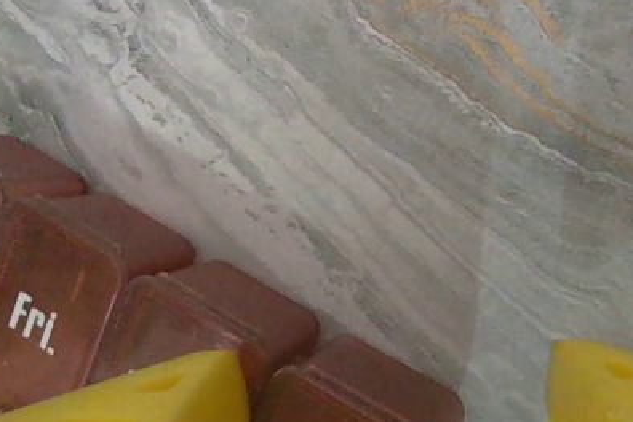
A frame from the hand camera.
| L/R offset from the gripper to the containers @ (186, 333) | 33mm left |
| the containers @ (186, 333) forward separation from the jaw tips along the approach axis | 6mm |
